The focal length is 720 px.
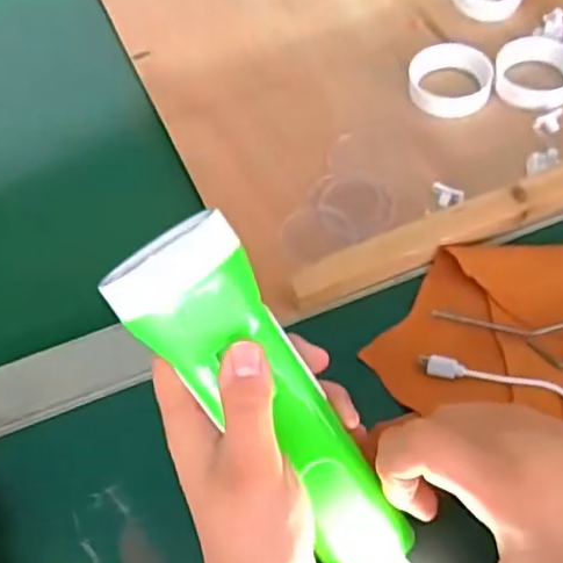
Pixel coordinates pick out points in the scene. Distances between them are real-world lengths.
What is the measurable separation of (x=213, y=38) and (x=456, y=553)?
1.314 feet

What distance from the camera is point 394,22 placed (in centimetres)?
54.7

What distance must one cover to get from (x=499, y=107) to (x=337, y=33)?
0.441 feet

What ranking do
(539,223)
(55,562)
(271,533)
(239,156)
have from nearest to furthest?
(271,533) → (55,562) → (539,223) → (239,156)

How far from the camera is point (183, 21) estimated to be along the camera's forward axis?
0.559m

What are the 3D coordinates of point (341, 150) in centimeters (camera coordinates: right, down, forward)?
(4.0, -8.0, 47.0)

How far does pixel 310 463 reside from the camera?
285 mm

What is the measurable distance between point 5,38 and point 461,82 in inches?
19.20

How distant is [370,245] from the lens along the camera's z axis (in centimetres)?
39.7

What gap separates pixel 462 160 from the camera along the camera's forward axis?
1.503ft

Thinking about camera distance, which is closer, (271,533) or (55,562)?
(271,533)

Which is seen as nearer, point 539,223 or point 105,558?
point 105,558

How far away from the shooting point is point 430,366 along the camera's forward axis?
0.372m

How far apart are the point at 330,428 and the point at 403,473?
42mm

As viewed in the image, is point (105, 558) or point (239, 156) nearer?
point (105, 558)

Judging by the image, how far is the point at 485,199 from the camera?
1.373 feet

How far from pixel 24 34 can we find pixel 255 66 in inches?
13.63

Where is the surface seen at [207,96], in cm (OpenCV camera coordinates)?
(-4.9, -12.1, 51.5)

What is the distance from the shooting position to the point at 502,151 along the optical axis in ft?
1.510

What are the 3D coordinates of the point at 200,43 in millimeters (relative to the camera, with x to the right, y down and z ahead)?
(-56, -164, 545)

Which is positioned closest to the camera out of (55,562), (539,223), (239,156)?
(55,562)

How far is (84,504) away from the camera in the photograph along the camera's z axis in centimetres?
35.1

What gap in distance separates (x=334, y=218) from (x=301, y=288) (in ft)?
0.213
